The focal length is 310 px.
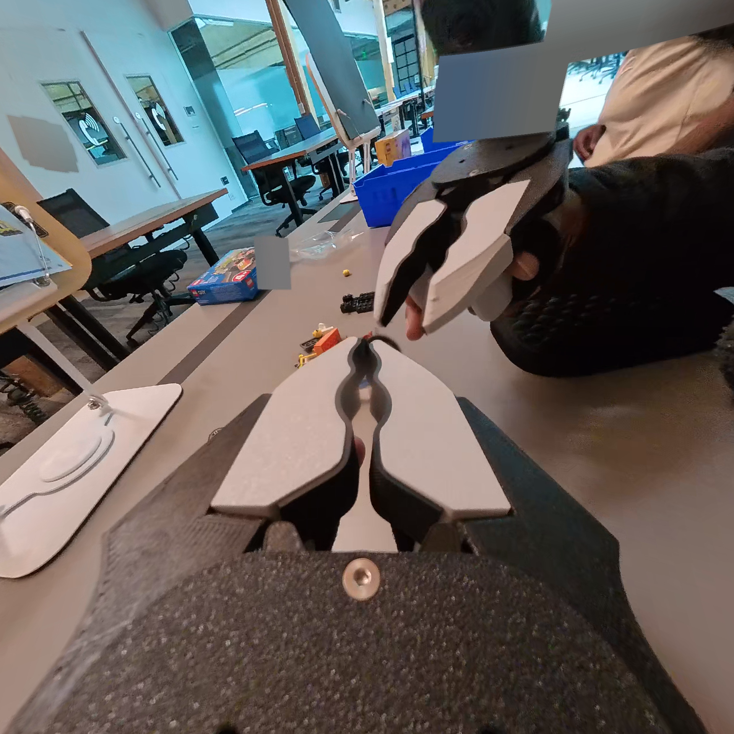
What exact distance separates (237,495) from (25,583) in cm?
34.9

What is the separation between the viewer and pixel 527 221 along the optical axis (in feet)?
0.470

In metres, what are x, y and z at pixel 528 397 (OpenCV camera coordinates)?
(0.137, 0.026, 0.261)

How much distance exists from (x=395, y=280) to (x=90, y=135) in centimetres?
569.4

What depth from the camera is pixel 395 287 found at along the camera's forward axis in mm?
164

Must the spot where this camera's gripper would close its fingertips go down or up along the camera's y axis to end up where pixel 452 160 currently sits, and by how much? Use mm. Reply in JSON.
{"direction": "up", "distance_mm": 126}

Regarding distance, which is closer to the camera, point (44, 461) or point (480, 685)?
point (480, 685)

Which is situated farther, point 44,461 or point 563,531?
point 44,461

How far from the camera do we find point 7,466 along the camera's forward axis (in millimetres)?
383

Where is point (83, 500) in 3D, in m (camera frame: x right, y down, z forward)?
(-0.275, 0.130, 0.299)

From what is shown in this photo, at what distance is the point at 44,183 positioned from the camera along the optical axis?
344.8 centimetres

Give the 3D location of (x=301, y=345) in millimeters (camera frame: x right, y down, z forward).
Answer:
(-85, -28, 401)

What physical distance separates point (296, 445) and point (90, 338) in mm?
2146

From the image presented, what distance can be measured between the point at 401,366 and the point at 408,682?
3.15 inches

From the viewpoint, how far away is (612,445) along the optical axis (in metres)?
0.215

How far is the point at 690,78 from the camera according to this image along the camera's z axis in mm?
644

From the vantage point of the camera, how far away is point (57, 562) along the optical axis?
0.261m

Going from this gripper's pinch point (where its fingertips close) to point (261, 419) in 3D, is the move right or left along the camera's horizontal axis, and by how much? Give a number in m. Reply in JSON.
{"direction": "left", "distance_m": 0.028}

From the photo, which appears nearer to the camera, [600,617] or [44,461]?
[600,617]

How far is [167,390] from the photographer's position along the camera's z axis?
41.0 centimetres

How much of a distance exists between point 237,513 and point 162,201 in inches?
234.58

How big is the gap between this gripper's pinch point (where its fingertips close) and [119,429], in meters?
0.387

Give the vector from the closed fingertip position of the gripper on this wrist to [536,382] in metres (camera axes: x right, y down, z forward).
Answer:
(0.150, 0.023, 0.128)

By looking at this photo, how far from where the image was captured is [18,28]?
125.60 inches

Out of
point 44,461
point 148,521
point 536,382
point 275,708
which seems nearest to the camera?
point 275,708

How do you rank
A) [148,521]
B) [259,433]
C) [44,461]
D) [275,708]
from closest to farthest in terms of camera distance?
1. [275,708]
2. [148,521]
3. [259,433]
4. [44,461]

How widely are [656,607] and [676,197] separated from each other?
0.241 m
